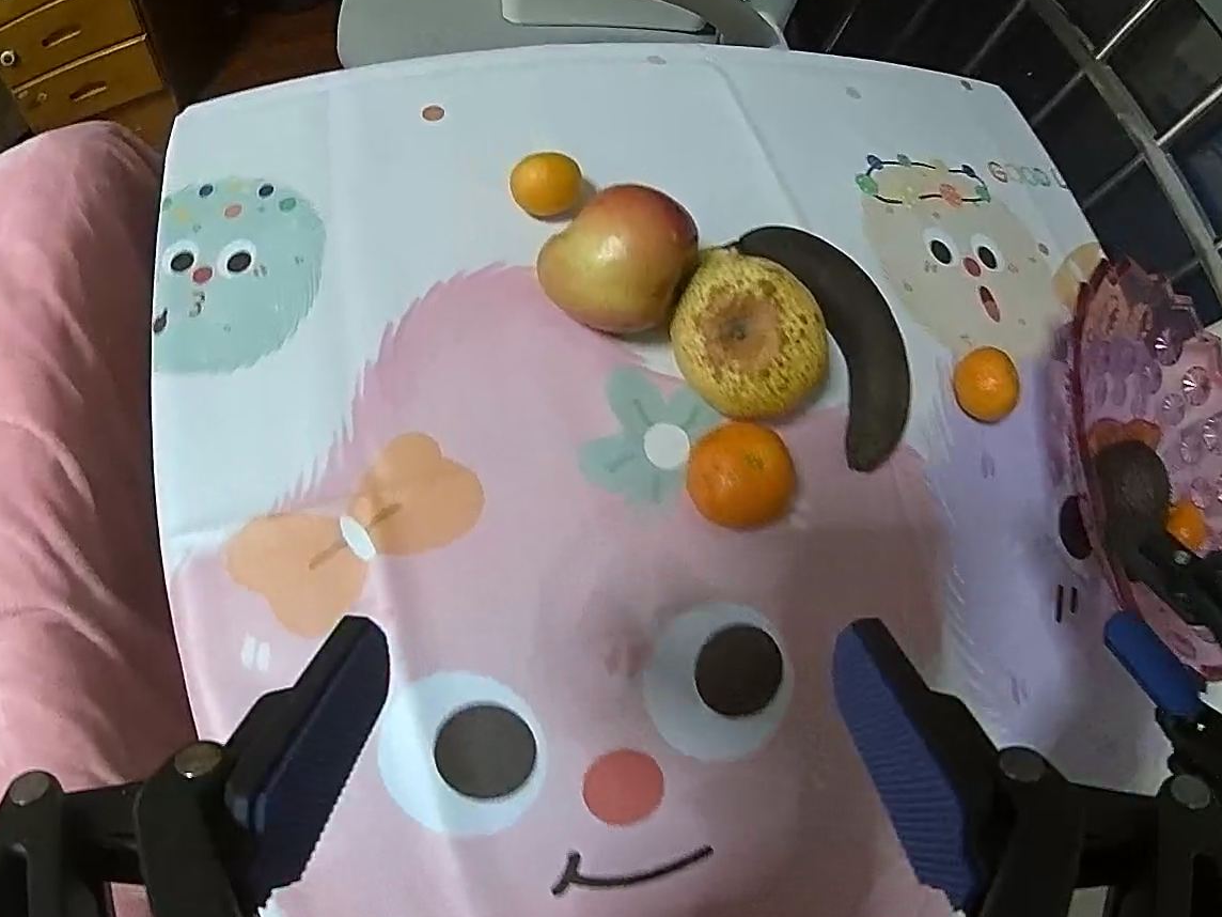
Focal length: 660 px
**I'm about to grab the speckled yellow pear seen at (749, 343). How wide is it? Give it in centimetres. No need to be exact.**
It's about 7 cm across.

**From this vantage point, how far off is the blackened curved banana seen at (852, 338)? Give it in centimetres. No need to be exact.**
It's 31 cm away.

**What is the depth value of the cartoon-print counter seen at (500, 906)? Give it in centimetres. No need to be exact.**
It's 22 cm away.

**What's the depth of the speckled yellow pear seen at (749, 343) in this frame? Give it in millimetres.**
260 mm.

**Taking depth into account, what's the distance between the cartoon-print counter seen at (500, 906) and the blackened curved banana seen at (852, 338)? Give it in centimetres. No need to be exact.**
Best guess: 31 cm.

